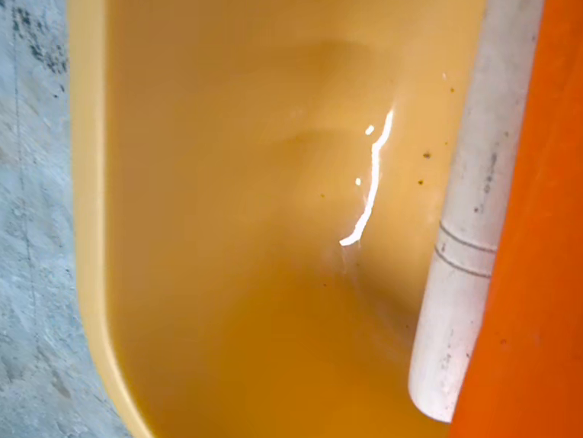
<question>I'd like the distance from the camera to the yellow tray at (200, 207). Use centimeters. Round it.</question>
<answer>12 cm or so.</answer>
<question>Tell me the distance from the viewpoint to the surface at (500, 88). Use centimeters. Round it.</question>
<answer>Depth: 10 cm.</answer>
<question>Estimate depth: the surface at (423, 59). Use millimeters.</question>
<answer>The camera is 130 mm from the surface at (423, 59).</answer>
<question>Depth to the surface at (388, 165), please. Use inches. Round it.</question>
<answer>6 in from the camera.</answer>
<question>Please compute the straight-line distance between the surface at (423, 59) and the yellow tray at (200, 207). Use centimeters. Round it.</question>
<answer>Close to 6 cm.</answer>
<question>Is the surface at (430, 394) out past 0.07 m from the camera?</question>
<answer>yep</answer>
